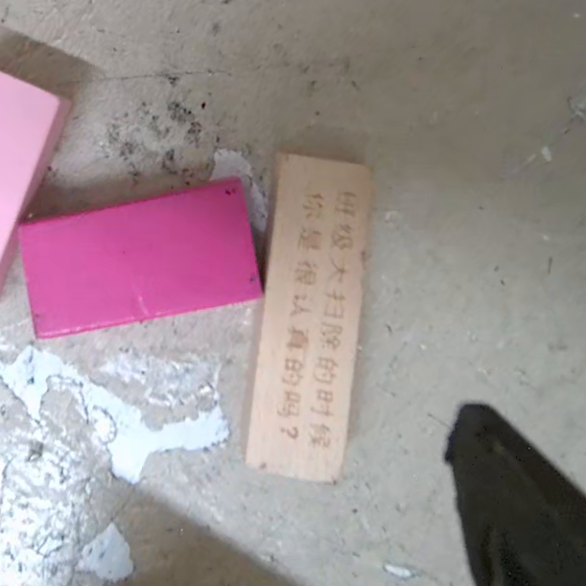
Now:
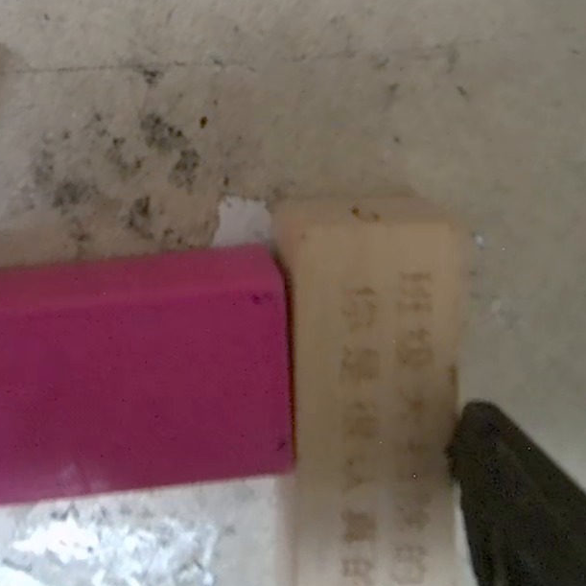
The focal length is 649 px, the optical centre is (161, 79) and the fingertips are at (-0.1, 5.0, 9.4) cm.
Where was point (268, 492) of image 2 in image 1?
[250, 330]
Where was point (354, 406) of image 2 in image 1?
[303, 263]
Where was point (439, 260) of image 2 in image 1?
[358, 184]
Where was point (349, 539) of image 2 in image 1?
[291, 346]
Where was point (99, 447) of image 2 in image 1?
[149, 287]
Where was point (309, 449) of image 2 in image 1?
[272, 286]
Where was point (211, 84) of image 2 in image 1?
[207, 84]
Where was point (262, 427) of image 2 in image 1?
[240, 272]
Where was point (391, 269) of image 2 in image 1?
[332, 186]
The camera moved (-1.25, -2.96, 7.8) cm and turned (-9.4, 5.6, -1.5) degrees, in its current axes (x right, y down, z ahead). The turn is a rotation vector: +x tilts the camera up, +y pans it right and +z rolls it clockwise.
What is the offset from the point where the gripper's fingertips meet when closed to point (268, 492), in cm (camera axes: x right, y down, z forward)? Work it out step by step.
In image 1: (250, 330)
Lens distortion: small
Corrected for the turn = (250, 330) rotated by (9.4, -5.6, 1.5) degrees = (178, 214)
Disparity in y = 214 - 492 = -278 px
Pixels from centre = 214 - 79 = 135 px
Depth = (focal length * move down - pixels from centre * move ahead) / disparity = (649 * (-2.96) - 135 * 7.8) / (-278) = (-1921.04 - 1053) / (-278) = -2974.04 / (-278) = 10.7 cm
Right of the camera ~ 1.8 cm
Down from the camera ~ 6.4 cm
From the fingertips = (right, down, depth) - fingertips = (1.8, 6.4, 10.7) - (-0.1, 5.0, 9.4) = (1.9, 1.4, 1.3) cm
If I closed now, would that point be between the fingertips? maybe
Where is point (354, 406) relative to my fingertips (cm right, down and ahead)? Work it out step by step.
In image 1: (303, 263)
Lens distortion: small
Corrected for the turn = (303, 263) rotated by (9.4, -5.6, 1.5) degrees = (231, 153)
Disparity in y = 153 - 406 = -253 px
Pixels from centre = 153 - 79 = 74 px
Depth = (focal length * move down - pixels from centre * move ahead) / disparity = (649 * (-2.96) - 74 * 7.8) / (-253) = (-1921.04 - 577.2) / (-253) = -2498.24 / (-253) = 9.9 cm
Right of the camera ~ 2.9 cm
Down from the camera ~ 4.7 cm
From the fingertips = (right, down, depth) - fingertips = (2.9, 4.7, 9.9) - (-0.1, 5.0, 9.4) = (3.0, -0.3, 0.5) cm
If I closed now, would that point be between the fingertips? maybe
